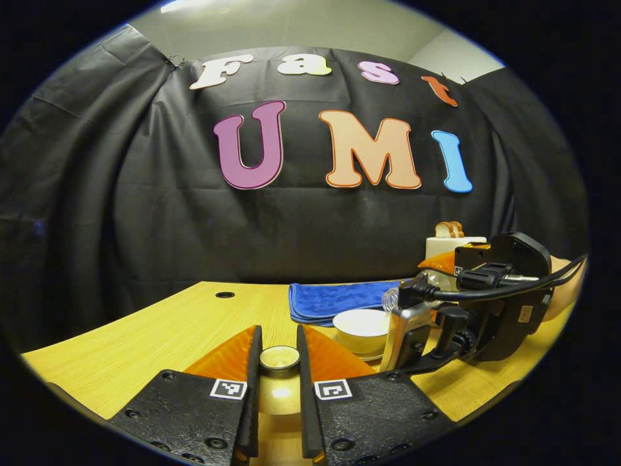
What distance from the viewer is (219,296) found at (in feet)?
1.58

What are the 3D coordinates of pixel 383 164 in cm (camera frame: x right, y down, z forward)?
(23.9, -24.5, 60.4)

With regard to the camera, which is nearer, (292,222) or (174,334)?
(174,334)

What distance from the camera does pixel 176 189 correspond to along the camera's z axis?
571 mm

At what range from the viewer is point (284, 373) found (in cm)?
9.1

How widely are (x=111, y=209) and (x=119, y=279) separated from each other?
25.4cm

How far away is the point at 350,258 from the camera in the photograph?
2.100 feet

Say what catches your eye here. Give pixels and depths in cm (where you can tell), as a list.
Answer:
- small round cream teacup lid [280, 356]
- table [158, 331]: 23.4 cm
- open teacup [362, 327]: 23.1 cm
- blue cloth [339, 299]: 41.0 cm
- bottle [390, 299]

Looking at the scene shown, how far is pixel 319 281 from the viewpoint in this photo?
65.1cm

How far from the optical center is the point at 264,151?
54.7 cm

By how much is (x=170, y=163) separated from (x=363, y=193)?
2.145 feet

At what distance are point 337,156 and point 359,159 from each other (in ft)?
0.23

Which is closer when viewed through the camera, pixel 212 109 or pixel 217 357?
pixel 217 357

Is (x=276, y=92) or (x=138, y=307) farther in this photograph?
(x=276, y=92)

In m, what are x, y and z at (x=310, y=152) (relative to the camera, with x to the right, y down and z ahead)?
(0.006, -0.282, 0.598)

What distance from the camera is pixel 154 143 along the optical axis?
50.3 cm

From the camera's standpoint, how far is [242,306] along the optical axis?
0.42 metres

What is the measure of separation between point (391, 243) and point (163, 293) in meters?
0.76
